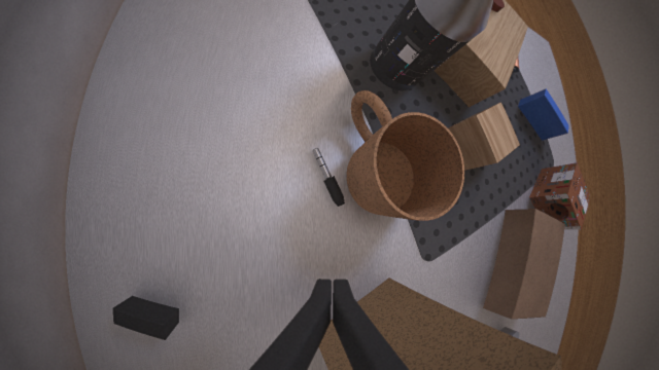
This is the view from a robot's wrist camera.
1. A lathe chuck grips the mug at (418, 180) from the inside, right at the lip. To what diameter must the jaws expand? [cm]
7.7
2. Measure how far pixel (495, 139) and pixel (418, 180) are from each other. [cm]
9.7
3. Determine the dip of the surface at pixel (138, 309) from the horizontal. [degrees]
90
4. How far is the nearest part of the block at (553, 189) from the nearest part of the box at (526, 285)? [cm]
0.9
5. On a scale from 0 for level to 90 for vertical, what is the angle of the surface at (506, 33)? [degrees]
0
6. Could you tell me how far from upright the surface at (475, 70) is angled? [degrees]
0
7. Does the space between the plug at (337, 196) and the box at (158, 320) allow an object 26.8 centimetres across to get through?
no
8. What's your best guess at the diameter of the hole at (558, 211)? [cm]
3.5
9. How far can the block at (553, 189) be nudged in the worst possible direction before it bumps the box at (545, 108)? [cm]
5.0
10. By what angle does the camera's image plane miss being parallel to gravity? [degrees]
76
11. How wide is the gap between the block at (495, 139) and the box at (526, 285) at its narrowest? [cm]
7.9
